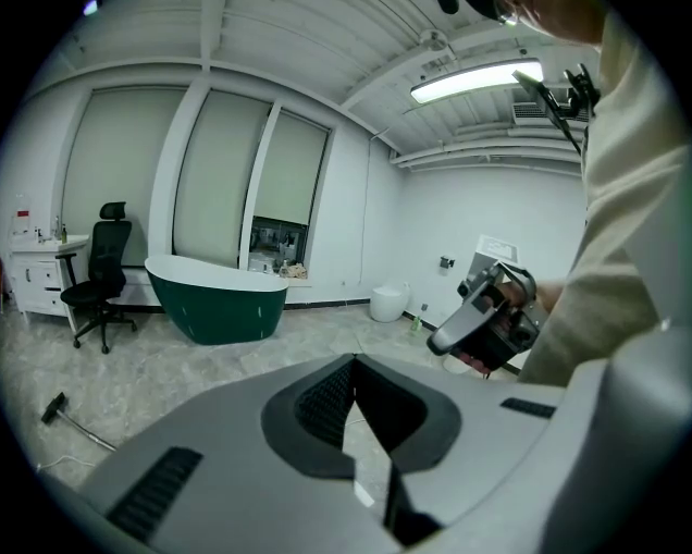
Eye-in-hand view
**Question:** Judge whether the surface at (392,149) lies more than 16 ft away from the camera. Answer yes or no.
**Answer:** No.

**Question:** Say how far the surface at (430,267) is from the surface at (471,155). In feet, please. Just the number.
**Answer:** 5.5

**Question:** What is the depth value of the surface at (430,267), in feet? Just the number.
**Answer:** 7.5

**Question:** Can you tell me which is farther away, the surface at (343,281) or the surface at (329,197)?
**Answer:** surface at (343,281)

